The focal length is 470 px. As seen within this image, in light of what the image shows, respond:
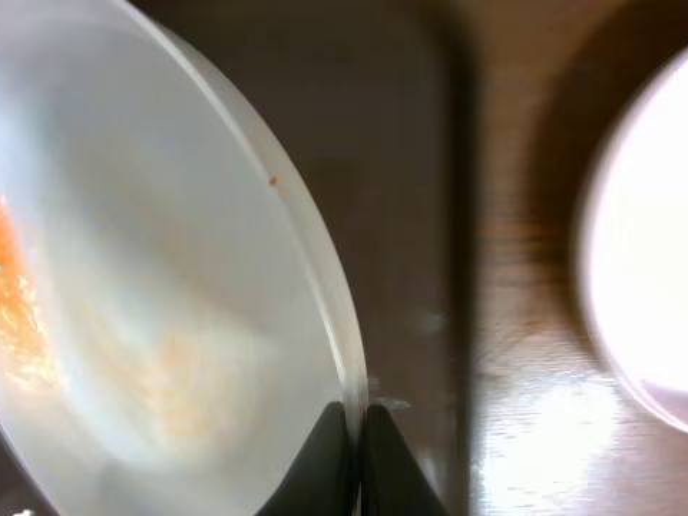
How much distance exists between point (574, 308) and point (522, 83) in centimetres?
10.5

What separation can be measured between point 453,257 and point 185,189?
0.135 metres

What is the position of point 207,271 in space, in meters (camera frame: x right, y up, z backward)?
(-0.032, -0.003, -0.109)

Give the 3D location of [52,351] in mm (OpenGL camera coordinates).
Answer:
(-84, -27, -135)

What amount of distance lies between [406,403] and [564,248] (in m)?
0.103

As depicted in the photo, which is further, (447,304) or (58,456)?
(447,304)

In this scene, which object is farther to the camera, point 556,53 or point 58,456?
point 556,53

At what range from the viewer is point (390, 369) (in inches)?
8.49

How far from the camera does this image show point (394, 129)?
0.650ft

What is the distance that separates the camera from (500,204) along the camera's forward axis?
0.206 metres

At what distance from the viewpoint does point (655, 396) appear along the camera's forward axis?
0.675 feet

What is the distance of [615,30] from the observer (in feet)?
0.644

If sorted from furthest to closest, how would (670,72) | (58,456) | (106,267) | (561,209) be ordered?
(561,209) > (670,72) > (58,456) > (106,267)

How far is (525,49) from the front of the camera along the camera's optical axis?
196 mm

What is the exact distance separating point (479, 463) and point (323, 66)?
0.198 metres

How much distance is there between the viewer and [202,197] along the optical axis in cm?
10.3

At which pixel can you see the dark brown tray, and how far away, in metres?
(452, 171), 0.202 metres

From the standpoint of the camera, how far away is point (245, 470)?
0.121 m

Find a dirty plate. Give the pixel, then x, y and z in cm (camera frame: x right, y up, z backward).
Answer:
(145,245), at (-4.8, 0.3, -11.3)
